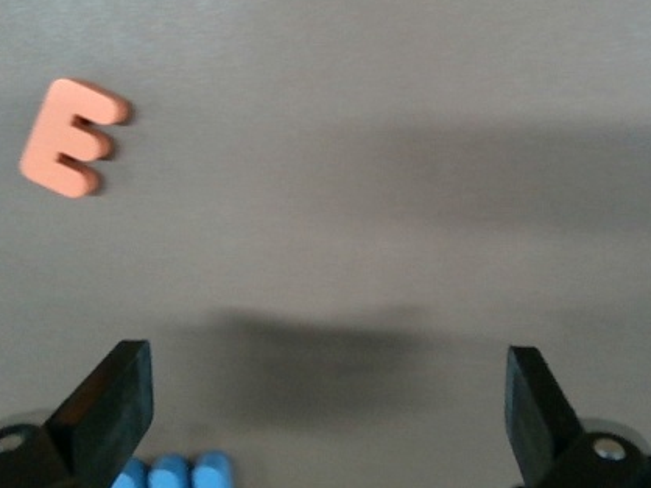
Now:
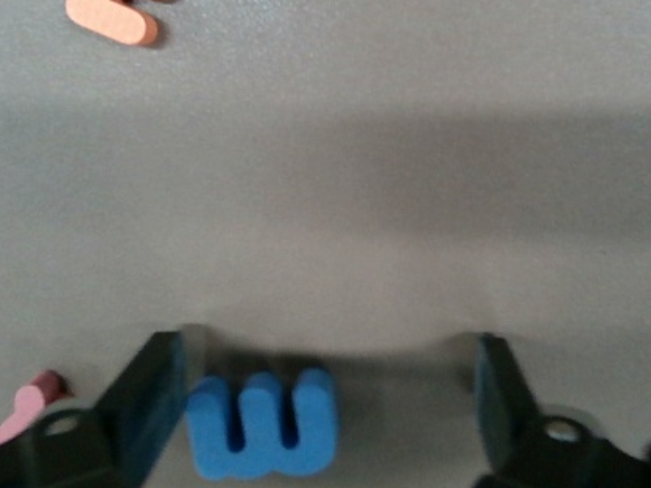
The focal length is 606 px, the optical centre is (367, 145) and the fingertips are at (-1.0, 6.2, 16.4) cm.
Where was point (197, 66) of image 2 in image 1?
[129, 209]
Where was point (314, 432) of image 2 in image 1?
out of view
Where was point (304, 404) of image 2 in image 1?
[202, 483]
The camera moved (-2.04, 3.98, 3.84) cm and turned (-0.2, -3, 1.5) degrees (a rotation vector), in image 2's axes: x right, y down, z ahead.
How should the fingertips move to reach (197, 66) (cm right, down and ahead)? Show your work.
Match in image 1: (129, 209)
Lens distortion: small
Without the rotation = (129, 209) rotated by (0.2, 3, -1.5) degrees = (167, 211)
Shift in y = 211 - 66 = 145 px
Pixels from centre = 211 - 145 = 66 px
Depth = (focal length · move down - pixels from centre · move ahead) / shift = (606 · 3.98 - 66 · 3.84) / 145 = (2411.88 - 253.44) / 145 = 2158.44 / 145 = 14.9 cm
Right of the camera = (x - centre x) · depth / focal length = (197 - 367) · 14.9 / 606 = -4.2 cm
Down from the camera = (y - centre y) · depth / focal length = (66 - 145) · 14.9 / 606 = -1.9 cm
Offset = (right, down, depth) - fingertips = (-4.2, -1.9, 14.9) - (-1.0, 6.2, 16.4) = (-3.2, -8.1, -1.5) cm
Between the fingers? no
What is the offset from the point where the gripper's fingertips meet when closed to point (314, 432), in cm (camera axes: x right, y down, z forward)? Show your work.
Match in image 1: out of view, so can't triangulate
Depth ≈ 14.5 cm
Right of the camera = (x - centre x) · depth / focal length = (314 - 367) · 14.5 / 606 = -1.3 cm
Down from the camera = (y - centre y) · depth / focal length = (432 - 145) · 14.5 / 606 = 6.9 cm
Offset = (right, down, depth) - fingertips = (-1.3, 6.9, 14.5) - (-1.0, 6.2, 16.4) = (-0.3, 0.7, -1.9) cm
Between the fingers? yes
